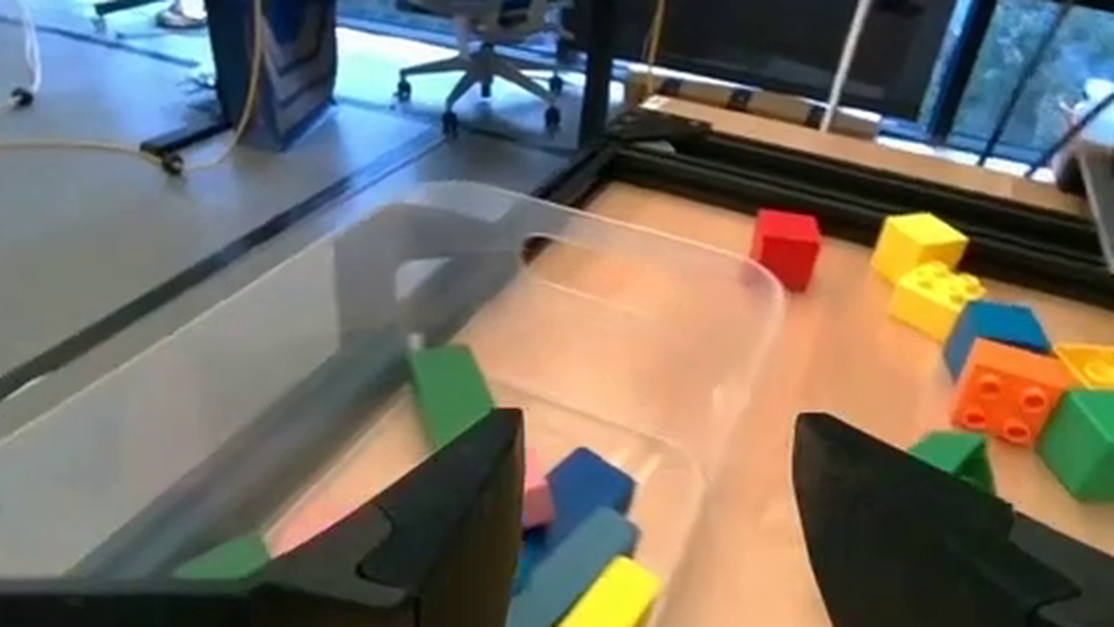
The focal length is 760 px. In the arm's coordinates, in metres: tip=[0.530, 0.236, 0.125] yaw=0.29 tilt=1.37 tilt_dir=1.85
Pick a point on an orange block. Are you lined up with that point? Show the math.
Orange block: pixel (1012, 385)
Spot straight below the gripper: below the picture
Gap right in the picture ≈ 0.171 m
Gap up in the picture ≈ 0.157 m
Picture right, in the arm's axes = (cos(yaw), sin(yaw)) = (cos(0.29), sin(0.29)) = (0.958, 0.286)
Picture up, in the arm's axes = (-sin(yaw), cos(yaw)) = (-0.286, 0.958)
Move = gap right × picture right + gap up × picture up = 0.171 × (0.958, 0.286) + 0.157 × (-0.286, 0.958) = (0.119, 0.199) m
New position = tip + move = (0.530, 0.236) + (0.119, 0.199) = (0.649, 0.435) m
Length of the move = √(0.119² + 0.199²) = 0.232 m
Lined up (within 0.02 m)? 0.232 ≥ 0.02, so no
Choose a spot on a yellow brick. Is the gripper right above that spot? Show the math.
Yellow brick: pixel (933, 292)
Spot straight below the gripper: below the picture
Gap right in the picture ≈ 0.172 m
Gap up in the picture ≈ 0.235 m
Picture right, in the arm's axes = (cos(yaw), sin(yaw)) = (cos(0.29), sin(0.29)) = (0.958, 0.286)
Picture up, in the arm's axes = (-sin(yaw), cos(yaw)) = (-0.286, 0.958)
Move = gap right × picture right + gap up × picture up = 0.172 × (0.958, 0.286) + 0.235 × (-0.286, 0.958) = (0.098, 0.274) m
New position = tip + move = (0.530, 0.236) + (0.098, 0.274) = (0.628, 0.510) m
Length of the move = √(0.098² + 0.274²) = 0.291 m
Lined up (within 0.02 m)? 0.291 ≥ 0.02, so no
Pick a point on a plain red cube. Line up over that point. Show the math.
Plain red cube: pixel (788, 236)
Spot straight below the gripper: below the picture
Gap right in the picture ≈ 0.104 m
Gap up in the picture ≈ 0.262 m
Picture right, in the arm's axes = (cos(yaw), sin(yaw)) = (cos(0.29), sin(0.29)) = (0.958, 0.286)
Picture up, in the arm's axes = (-sin(yaw), cos(yaw)) = (-0.286, 0.958)
Move = gap right × picture right + gap up × picture up = 0.104 × (0.958, 0.286) + 0.262 × (-0.286, 0.958) = (0.025, 0.281) m
New position = tip + move = (0.530, 0.236) + (0.025, 0.281) = (0.555, 0.517) m
Length of the move = √(0.025² + 0.281²) = 0.282 m
Lined up already (within 0.02 m)? 0.282 ≥ 0.02, so no
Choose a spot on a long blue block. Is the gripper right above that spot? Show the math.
Long blue block: pixel (602, 539)
Spot straight below the gripper: below the picture
Gap right in the picture ≈ 0.005 m
Gap up in the picture ≈ 0.065 m
Picture right, in the arm's axes = (cos(yaw), sin(yaw)) = (cos(0.29), sin(0.29)) = (0.958, 0.286)
Picture up, in the arm's axes = (-sin(yaw), cos(yaw)) = (-0.286, 0.958)
Move = gap right × picture right + gap up × picture up = 0.005 × (0.958, 0.286) + 0.065 × (-0.286, 0.958) = (-0.014, 0.064) m
New position = tip + move = (0.530, 0.236) + (-0.014, 0.064) = (0.516, 0.300) m
Length of the move = √((-0.014)² + 0.064²) = 0.066 m
Lined up (within 0.02 m)? 0.066 ≥ 0.02, so no
